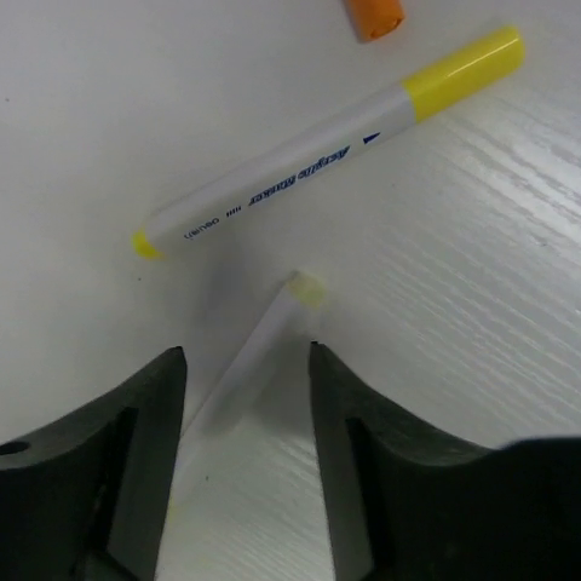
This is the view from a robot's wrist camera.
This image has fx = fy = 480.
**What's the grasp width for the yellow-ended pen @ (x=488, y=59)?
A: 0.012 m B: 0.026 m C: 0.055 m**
A

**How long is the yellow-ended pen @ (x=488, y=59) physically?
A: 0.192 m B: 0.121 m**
B

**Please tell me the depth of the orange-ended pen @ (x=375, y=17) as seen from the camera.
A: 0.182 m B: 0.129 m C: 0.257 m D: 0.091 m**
B

